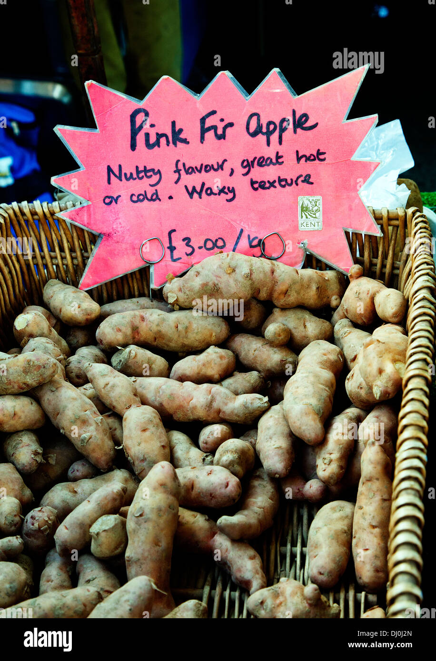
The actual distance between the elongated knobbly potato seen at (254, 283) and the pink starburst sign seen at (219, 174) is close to 9.3 cm.
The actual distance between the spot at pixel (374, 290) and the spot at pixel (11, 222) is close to 27.7 cm.
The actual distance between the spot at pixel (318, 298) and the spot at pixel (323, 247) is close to 4.0 cm.
